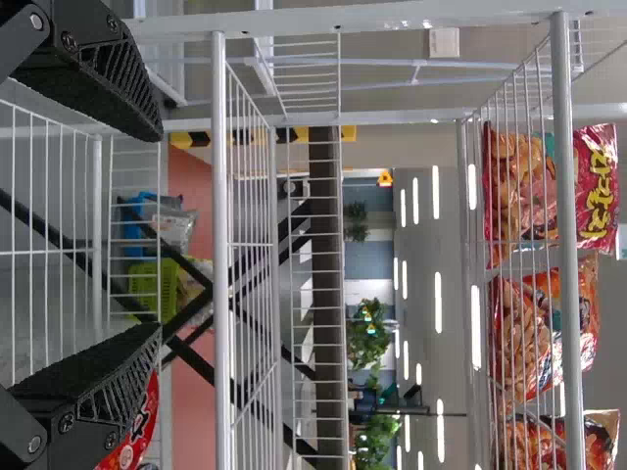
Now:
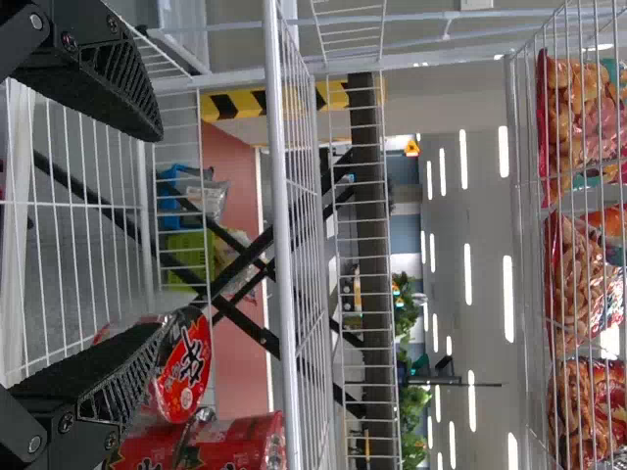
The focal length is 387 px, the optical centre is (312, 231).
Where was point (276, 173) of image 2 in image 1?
[218, 243]
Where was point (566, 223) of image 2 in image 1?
[507, 287]
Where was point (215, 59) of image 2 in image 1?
[190, 89]
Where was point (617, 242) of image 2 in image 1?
[555, 304]
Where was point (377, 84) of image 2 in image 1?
[336, 139]
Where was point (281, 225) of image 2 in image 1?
[221, 295]
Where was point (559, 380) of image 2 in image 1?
[501, 442]
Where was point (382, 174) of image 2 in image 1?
[338, 225]
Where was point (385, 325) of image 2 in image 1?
[337, 377]
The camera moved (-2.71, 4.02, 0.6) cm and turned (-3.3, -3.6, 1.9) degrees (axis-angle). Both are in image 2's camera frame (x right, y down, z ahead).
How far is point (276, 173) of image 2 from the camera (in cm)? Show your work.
Match in image 1: (218, 243)
Lens distortion: small
With the camera's turn undone = (218, 243) rotated by (3.3, 3.6, -1.9) degrees = (243, 223)
Parallax in y = 223 − 173 = 50 px
Pixels from centre = 223 − 231 = -8 px
Depth = (focal length × move down − pixels from centre × move ahead) ÷ parallax = (387 × 4.02 − (-8) × 0.6) ÷ 50 = (1555.74 − (-4.8)) ÷ 50 = 1560.54 ÷ 50 = 31.2 cm
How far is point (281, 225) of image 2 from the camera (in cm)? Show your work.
Match in image 1: (221, 295)
Lens distortion: small
With the camera's turn undone = (221, 295) rotated by (3.3, 3.6, -1.9) degrees = (249, 274)
Parallax in y = 274 − 225 = 49 px
Pixels from centre = 274 − 231 = 43 px
Depth = (focal length × move down − pixels from centre × move ahead) ÷ parallax = (387 × 4.02 − 43 × 0.6) ÷ 49 = (1555.74 − 25.8) ÷ 49 = 1529.94 ÷ 49 = 31.2 cm
